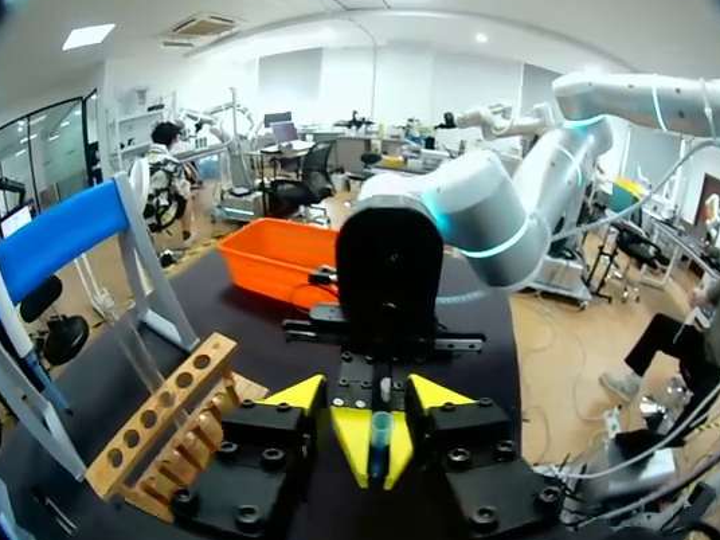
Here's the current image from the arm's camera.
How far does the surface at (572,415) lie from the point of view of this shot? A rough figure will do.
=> 1.0 metres
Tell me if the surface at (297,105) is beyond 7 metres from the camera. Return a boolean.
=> false
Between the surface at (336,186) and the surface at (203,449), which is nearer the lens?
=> the surface at (203,449)
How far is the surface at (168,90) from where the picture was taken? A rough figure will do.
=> 3.3 metres
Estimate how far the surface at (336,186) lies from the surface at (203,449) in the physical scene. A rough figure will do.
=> 3.7 metres
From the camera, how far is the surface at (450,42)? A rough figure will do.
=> 3.3 metres
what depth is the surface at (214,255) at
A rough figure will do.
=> 0.6 metres
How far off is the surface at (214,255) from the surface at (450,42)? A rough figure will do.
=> 4.8 metres
